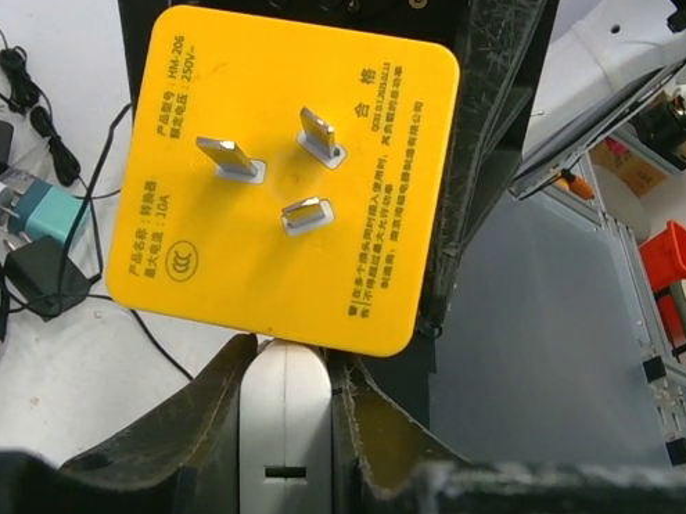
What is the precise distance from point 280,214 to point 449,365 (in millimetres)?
526

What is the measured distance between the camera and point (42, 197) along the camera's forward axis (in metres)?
0.43

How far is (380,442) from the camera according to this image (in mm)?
82

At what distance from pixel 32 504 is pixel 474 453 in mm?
579

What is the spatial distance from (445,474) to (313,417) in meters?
0.06

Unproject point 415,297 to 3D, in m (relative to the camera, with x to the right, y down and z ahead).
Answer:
(0.013, 0.007, 0.110)

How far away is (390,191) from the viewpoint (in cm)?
11.2

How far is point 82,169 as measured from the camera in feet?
1.61

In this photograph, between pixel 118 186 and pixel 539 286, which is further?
pixel 539 286

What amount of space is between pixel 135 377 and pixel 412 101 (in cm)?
36.6

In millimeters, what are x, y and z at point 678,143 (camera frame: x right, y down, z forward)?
(774, -261, 1425)

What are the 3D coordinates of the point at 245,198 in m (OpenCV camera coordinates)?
(-0.018, -0.011, 0.112)

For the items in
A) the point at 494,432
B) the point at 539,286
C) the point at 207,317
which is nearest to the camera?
the point at 207,317

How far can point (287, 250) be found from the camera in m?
0.11

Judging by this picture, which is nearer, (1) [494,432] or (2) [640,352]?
(1) [494,432]

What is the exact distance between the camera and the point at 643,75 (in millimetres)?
468

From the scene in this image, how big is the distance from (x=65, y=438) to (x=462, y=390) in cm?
37.6

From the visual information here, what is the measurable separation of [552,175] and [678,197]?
2.36m

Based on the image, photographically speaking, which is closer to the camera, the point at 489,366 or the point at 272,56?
the point at 272,56

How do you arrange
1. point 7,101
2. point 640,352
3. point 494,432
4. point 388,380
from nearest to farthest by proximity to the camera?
1. point 7,101
2. point 388,380
3. point 494,432
4. point 640,352

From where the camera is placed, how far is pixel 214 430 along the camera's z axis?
0.09 m

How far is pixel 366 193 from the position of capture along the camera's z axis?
0.366 feet

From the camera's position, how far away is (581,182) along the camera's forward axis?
1068 millimetres
